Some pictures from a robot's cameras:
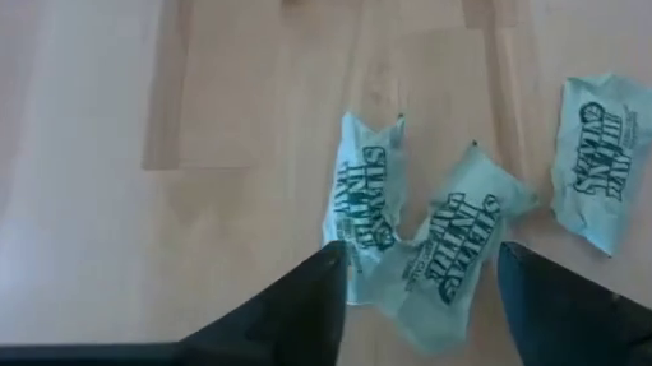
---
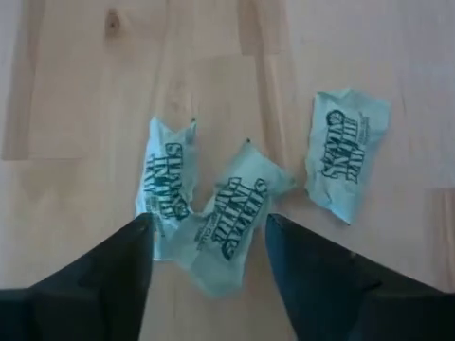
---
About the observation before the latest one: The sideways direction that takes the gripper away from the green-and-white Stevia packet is left.
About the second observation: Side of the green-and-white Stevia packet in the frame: right.
